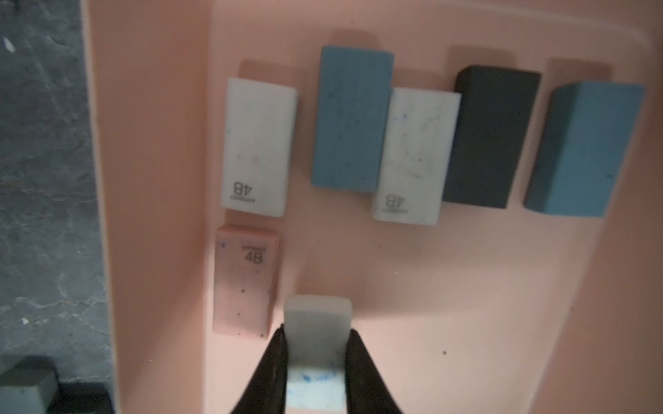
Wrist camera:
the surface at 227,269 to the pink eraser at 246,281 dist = 9 millimeters
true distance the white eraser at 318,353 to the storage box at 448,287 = 66 millimeters
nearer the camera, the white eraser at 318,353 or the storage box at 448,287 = the white eraser
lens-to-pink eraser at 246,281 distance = 100 millimeters
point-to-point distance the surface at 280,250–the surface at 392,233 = 51 millimeters
